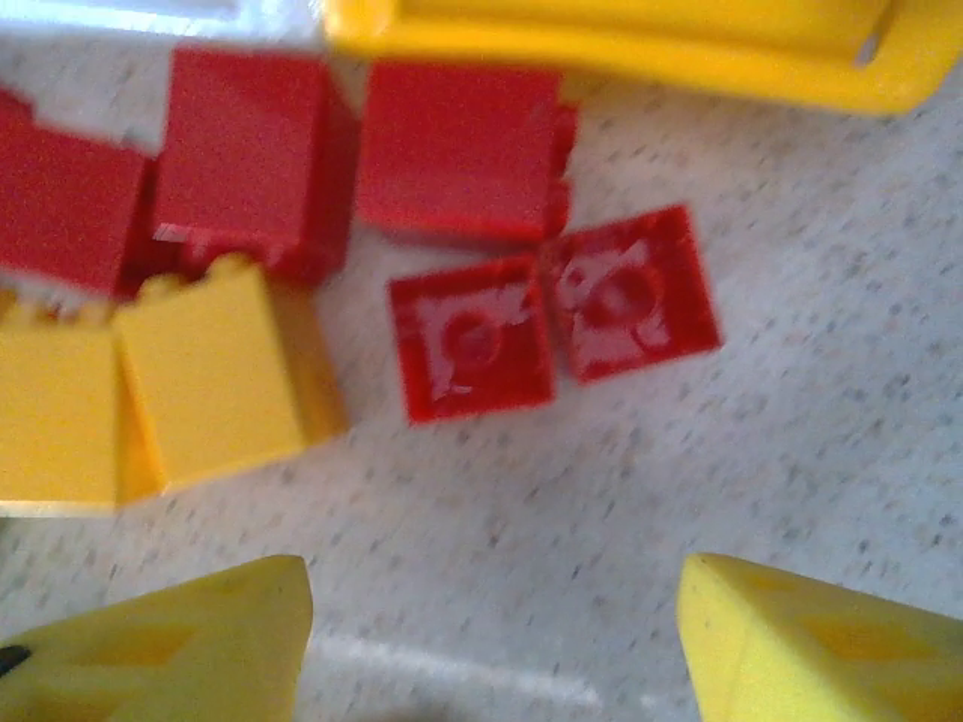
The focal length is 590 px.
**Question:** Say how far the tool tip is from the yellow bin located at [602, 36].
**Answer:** 4.0 in

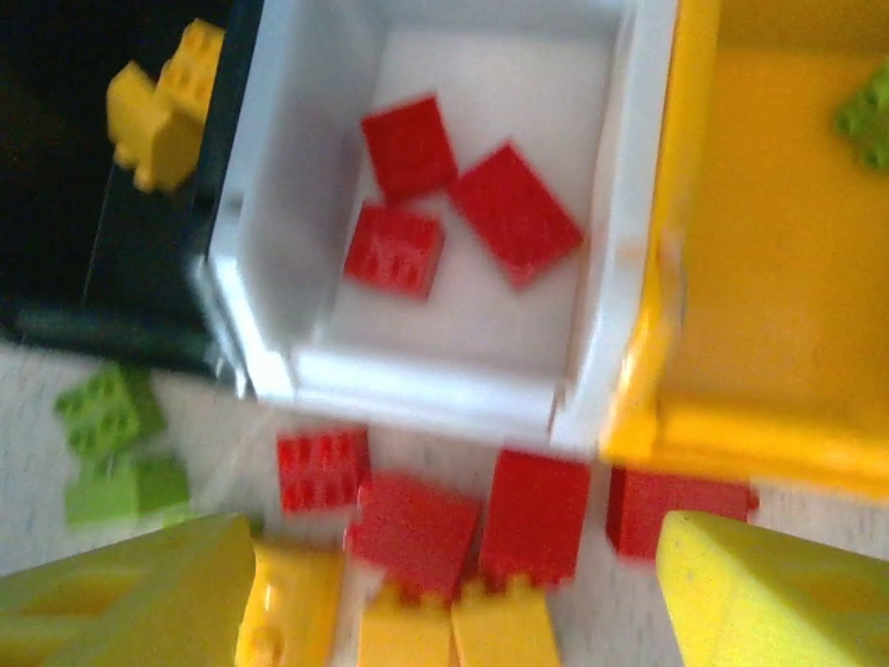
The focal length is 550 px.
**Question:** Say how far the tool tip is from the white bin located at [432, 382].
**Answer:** 3.5 in

